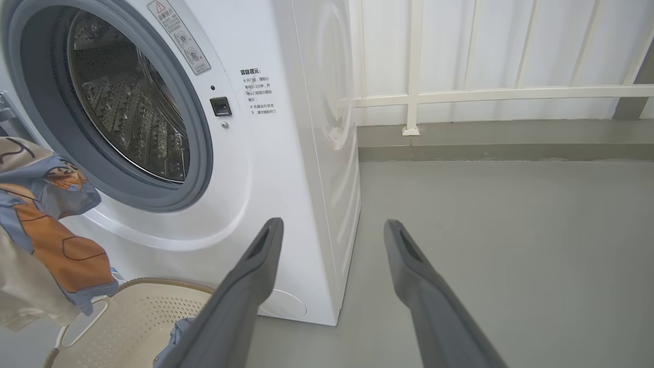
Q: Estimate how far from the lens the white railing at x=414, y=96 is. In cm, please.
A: 99.6
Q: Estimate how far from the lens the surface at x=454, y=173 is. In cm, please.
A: 93.6
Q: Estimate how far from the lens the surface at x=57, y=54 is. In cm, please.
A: 37.9
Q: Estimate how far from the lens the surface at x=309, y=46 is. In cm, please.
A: 30.5
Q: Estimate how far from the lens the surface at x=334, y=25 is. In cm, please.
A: 41.4
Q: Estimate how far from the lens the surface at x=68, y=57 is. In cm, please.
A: 39.9
